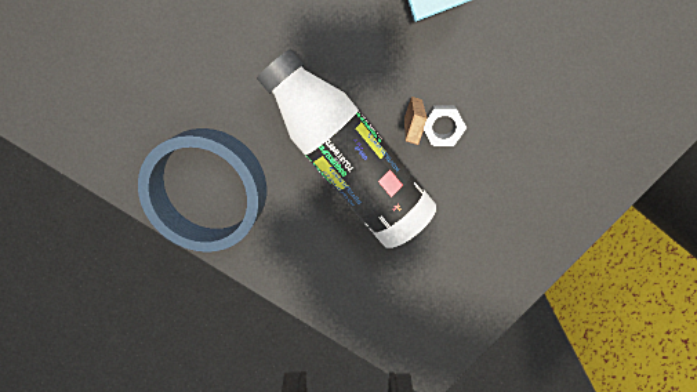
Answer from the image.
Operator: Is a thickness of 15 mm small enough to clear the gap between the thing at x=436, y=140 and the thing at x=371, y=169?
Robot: Yes
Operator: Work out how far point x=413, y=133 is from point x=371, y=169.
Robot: 43 mm
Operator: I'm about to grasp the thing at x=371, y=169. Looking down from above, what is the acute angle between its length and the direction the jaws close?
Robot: 50°
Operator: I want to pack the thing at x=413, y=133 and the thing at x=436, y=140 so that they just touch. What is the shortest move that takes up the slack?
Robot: 5 mm
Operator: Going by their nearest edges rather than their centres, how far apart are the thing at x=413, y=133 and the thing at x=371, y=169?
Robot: 18 mm
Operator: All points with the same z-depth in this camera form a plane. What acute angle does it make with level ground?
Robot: 23°
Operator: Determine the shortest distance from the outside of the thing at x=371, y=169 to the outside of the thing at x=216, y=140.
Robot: 41 mm
